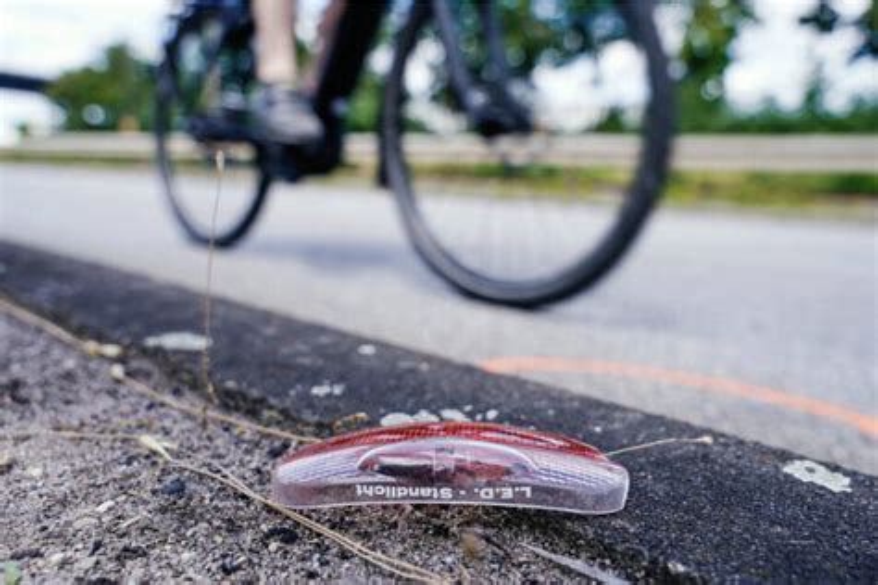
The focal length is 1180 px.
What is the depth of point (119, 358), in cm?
248.6
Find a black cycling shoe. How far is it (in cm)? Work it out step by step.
Location: (288, 117)
Endpoints: (258, 95), (319, 143)
Size in the image = √((319 - 258)² + (143 - 95)²) = 78 px
Actual size ≈ 25.0 cm
Depth = focal length × actual size / size in the image = 1180 × 25.0 / 78 = 378.2 cm
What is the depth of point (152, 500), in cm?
194.5
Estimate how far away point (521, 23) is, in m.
3.721
